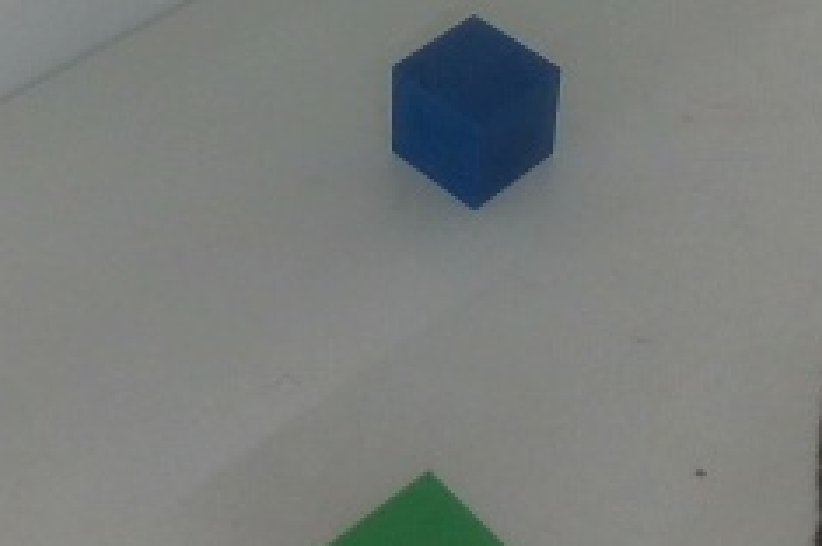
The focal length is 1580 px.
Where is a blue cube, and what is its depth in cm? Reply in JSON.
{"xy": [477, 82], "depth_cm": 65.7}
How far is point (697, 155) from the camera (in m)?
0.700
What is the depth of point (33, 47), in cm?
73.0
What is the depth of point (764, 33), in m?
0.758
